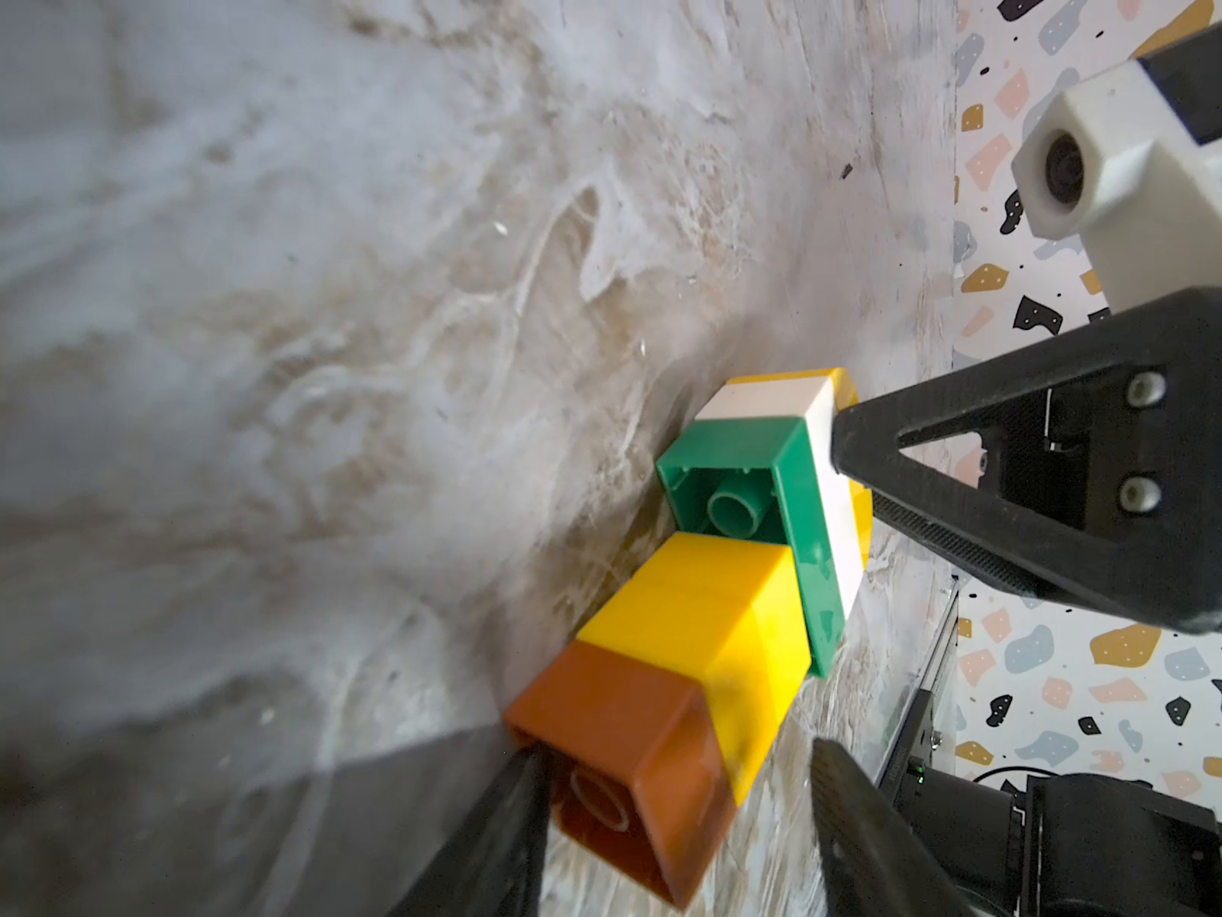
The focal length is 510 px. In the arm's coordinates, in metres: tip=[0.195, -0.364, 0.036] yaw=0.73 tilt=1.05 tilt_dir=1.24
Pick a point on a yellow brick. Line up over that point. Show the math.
Yellow brick: pixel (702, 616)
Going straight down, the gripper lands at: (681, 768)
Error right in the picture ≈ 0.009 m
Error up in the picture ≈ 0.025 m
Picture right, in the arm's axes = (cos(yaw), sin(yaw)) = (cos(0.73), sin(0.73)) = (0.745, 0.667)
Picture up, in the arm's axes = (-sin(yaw), cos(yaw)) = (-0.667, 0.745)
Move = error right × picture right + error up × picture up = 0.009 × (0.745, 0.667) + 0.025 × (-0.667, 0.745) = (-0.010, 0.025) m
Goal = tip + move = (0.195, -0.364) + (-0.010, 0.025) = (0.185, -0.339) m
Length of the move = √((-0.010)² + 0.025²) = 0.027 m
Already lined up (within 0.02 m)? 0.027 ≥ 0.02, so no
